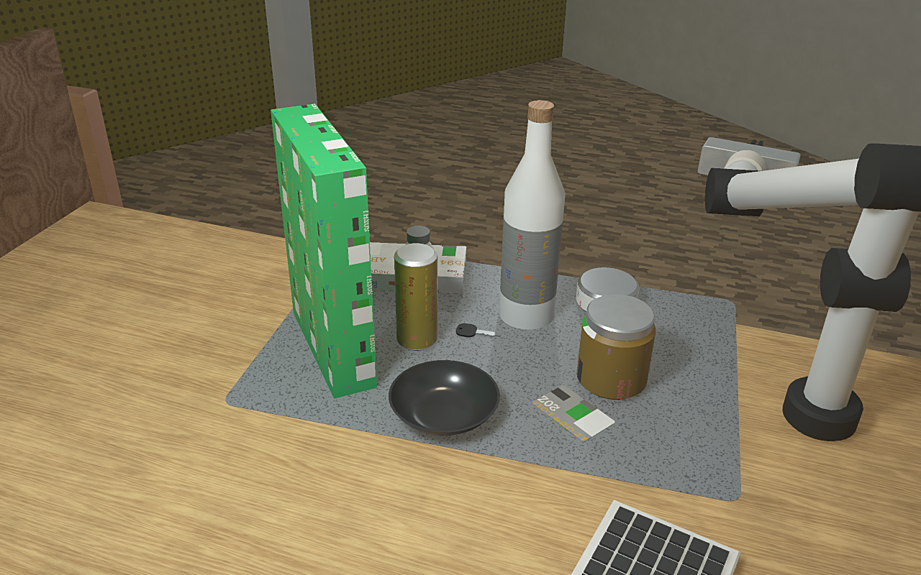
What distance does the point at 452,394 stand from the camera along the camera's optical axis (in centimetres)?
101.1

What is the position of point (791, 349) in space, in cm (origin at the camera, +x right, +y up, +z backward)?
(43.3, -8.1, -110.6)

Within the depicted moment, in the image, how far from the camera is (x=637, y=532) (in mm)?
824

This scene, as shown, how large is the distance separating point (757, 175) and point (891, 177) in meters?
0.283

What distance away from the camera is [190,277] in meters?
1.230

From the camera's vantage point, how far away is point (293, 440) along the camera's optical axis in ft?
3.112

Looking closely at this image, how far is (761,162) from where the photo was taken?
121.1 centimetres

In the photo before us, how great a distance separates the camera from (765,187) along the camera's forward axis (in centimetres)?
102.3

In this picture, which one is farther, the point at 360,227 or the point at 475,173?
the point at 475,173

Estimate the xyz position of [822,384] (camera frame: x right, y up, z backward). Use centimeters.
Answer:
(40.4, -10.9, -94.3)

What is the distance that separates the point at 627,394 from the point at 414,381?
25.5 cm

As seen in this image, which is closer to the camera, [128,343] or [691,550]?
[691,550]

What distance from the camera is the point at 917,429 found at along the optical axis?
3.213ft

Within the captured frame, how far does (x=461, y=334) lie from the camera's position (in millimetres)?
1116

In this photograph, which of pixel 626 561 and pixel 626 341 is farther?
pixel 626 341

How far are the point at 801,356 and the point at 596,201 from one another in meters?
2.466

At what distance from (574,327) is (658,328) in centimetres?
11.3
